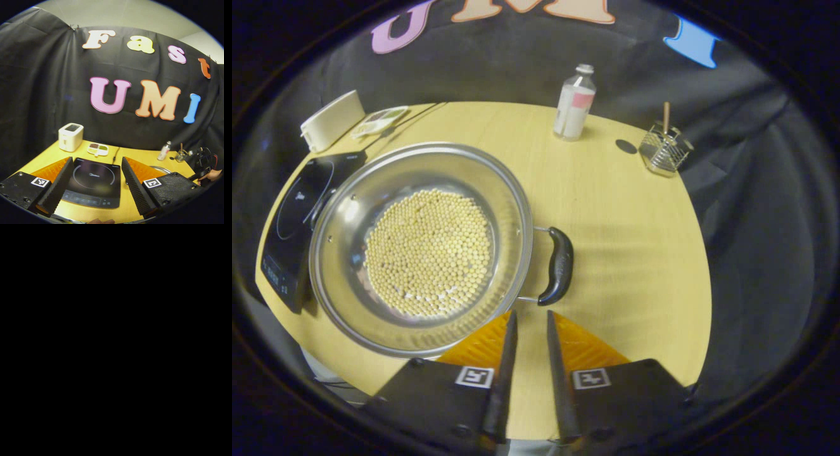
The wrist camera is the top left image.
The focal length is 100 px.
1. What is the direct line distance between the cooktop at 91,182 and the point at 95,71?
844 mm.
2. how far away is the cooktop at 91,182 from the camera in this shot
335 mm.
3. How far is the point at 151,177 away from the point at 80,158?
522 mm.
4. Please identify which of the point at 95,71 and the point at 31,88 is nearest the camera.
The point at 31,88.
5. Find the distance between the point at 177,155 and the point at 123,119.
662 mm.
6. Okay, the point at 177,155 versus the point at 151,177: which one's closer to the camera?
The point at 151,177.
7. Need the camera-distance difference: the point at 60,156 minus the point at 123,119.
-265 mm.
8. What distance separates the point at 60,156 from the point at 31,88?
560 mm.
